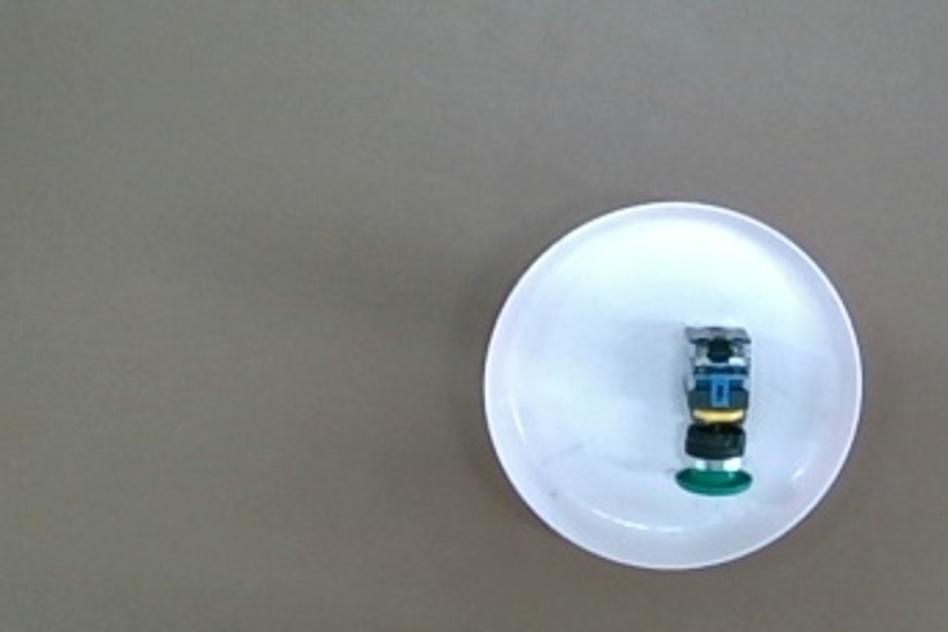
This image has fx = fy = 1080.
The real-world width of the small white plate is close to 188 mm.
